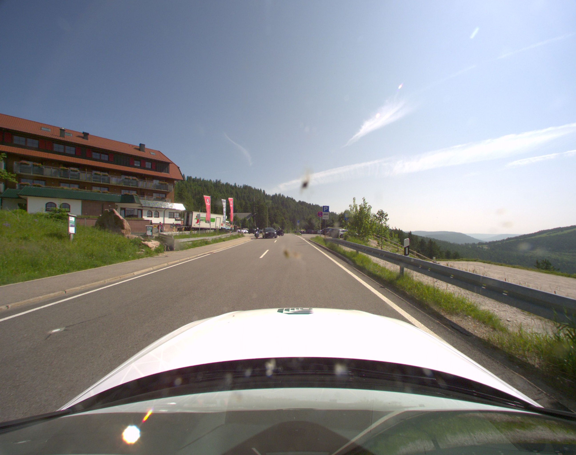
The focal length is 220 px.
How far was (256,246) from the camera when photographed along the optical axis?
17.9 m

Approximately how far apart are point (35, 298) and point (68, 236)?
8213 mm

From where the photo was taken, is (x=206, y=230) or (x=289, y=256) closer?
(x=289, y=256)

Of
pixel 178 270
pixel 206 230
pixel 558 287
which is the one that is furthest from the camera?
pixel 558 287

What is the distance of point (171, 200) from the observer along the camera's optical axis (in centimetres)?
4501

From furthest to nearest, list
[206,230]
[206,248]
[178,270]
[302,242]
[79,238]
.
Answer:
[206,230] → [302,242] → [206,248] → [79,238] → [178,270]

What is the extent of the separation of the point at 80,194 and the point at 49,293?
35.2 metres

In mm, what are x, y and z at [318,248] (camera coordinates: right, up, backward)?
(1928, -1559, -15585)

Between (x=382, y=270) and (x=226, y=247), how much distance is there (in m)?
13.7

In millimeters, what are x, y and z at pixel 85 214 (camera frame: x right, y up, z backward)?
(-29711, 1654, -30943)

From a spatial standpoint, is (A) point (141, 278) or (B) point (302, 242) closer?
(A) point (141, 278)

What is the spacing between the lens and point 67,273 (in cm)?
710

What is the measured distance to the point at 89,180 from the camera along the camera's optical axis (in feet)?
114

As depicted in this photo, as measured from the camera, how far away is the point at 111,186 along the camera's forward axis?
125ft

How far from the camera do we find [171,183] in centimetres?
4505

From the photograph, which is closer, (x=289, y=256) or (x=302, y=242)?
(x=289, y=256)

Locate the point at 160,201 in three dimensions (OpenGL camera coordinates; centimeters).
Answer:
(-2579, 475, -4222)

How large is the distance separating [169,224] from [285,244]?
112ft

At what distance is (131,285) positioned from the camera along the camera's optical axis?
5930mm

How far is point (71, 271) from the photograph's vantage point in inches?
290

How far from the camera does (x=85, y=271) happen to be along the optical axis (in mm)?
7580

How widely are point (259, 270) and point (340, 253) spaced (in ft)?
17.2

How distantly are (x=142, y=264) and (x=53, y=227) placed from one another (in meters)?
6.71
